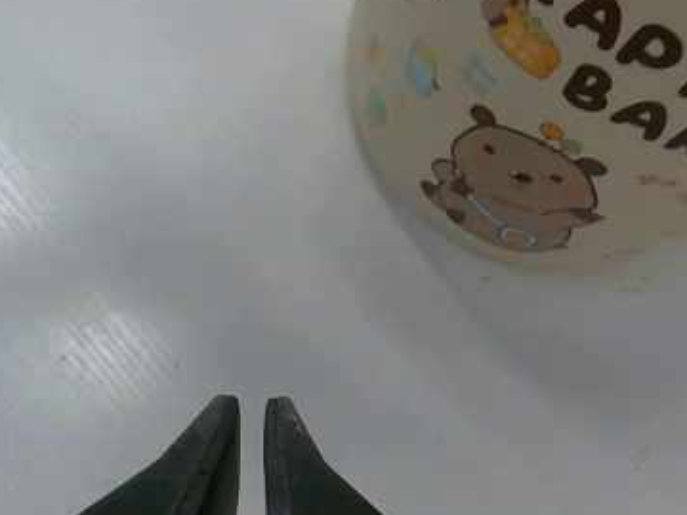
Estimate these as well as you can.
**How far back from the lens is the surface at <518, 302>?
a) 14.4 cm
b) 23.6 cm
c) 8.8 cm
d) 38.5 cm**
d

**What distance separates the surface at <638, 338> from the camera?
a) 136.4 cm
b) 73.3 cm
c) 39.4 cm**
c

**Depth estimate for the surface at <602, 48>, please.
a) 33.6 cm
b) 22.2 cm**
b

**depth from camera for the surface at <659, 233>
a) 46.6 cm
b) 31.2 cm**
b

**Farther one, the surface at <340, 193> or the surface at <621, 222>?
a) the surface at <621, 222>
b) the surface at <340, 193>**
b

**Depth to the surface at <672, 441>, please.
a) 81.8 cm
b) 38.0 cm
c) 175.8 cm
d) 17.7 cm**
b

**If I drew a straight line from the surface at <518, 302> to the surface at <672, 441>, how long would it be?
a) 6.9 cm
b) 10.3 cm**
b

**Determine the distance from the surface at <340, 193> to the surface at <638, 338>.
a) 9.9 cm
b) 5.8 cm
c) 29.0 cm
d) 17.0 cm**
d

